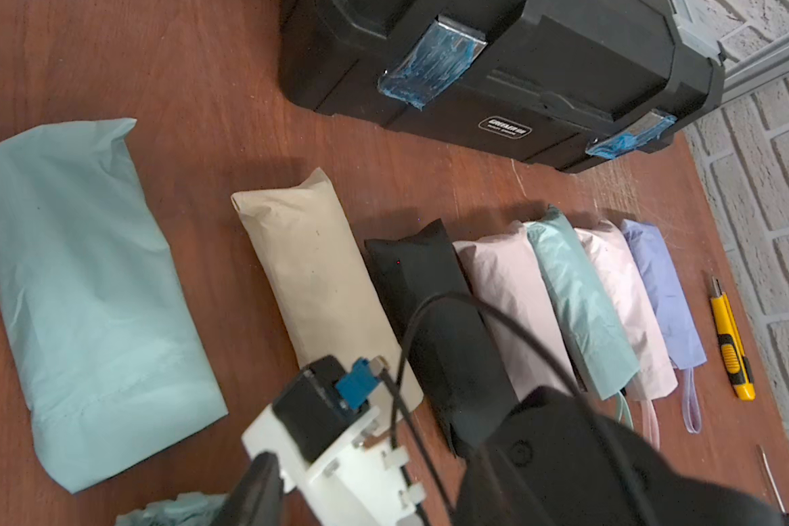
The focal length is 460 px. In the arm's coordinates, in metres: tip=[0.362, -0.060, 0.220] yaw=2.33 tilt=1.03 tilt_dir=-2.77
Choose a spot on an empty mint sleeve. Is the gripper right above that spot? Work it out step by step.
Empty mint sleeve: pixel (79, 293)
Spot straight below the gripper: (184, 448)
Error right in the image ~ -0.068 m
Error up in the image ~ 0.067 m
Image right, in the arm's axes = (cos(yaw), sin(yaw)) = (cos(2.33), sin(2.33)) = (-0.688, 0.725)
Image up, in the arm's axes = (-sin(yaw), cos(yaw)) = (-0.725, -0.688)
Move = error right * image right + error up * image up = -0.068 * (-0.688, 0.725) + 0.067 * (-0.725, -0.688) = (-0.002, -0.095) m
Goal = tip + move = (0.362, -0.060) + (-0.002, -0.095) = (0.360, -0.155) m
Length of the move = sqrt((-0.002)**2 + (-0.095)**2) = 0.095 m
Lined up (within 0.02 m)? 0.095 >= 0.02, so no
